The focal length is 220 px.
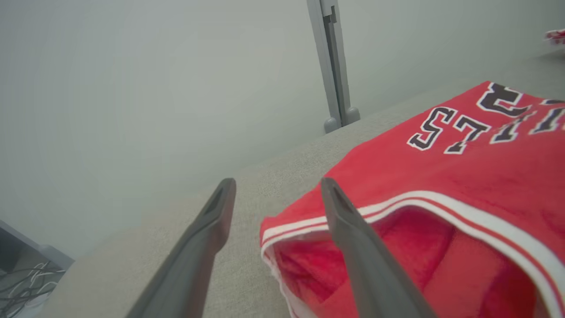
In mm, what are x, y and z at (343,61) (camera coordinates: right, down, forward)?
(161, -276, 558)

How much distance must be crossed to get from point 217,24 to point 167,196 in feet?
1.550

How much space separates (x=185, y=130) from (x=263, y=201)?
0.386 metres

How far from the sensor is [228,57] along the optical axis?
484 millimetres

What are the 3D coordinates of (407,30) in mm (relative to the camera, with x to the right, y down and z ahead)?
(324, -355, 546)

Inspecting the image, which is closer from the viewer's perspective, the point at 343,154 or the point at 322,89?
the point at 343,154

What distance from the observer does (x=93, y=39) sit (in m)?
0.407

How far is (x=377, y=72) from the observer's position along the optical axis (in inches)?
23.34

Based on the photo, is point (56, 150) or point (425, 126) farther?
point (56, 150)

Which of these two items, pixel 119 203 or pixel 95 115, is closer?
pixel 95 115

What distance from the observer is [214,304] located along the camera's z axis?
17.8cm

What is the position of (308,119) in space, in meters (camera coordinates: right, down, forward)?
(0.077, -0.138, 0.616)

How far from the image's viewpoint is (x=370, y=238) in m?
0.069

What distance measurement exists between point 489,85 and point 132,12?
0.573 m

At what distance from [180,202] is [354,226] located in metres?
0.313

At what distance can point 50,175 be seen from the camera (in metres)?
0.522

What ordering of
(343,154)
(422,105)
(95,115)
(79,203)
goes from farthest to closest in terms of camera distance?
(79,203) > (95,115) > (422,105) > (343,154)

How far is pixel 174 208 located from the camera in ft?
1.057

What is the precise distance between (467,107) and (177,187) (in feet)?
2.140

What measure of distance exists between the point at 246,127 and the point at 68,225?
598 millimetres

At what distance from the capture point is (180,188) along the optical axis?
2.075 feet

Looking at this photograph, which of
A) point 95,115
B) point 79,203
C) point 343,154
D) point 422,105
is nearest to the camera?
point 343,154

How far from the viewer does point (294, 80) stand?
547 millimetres
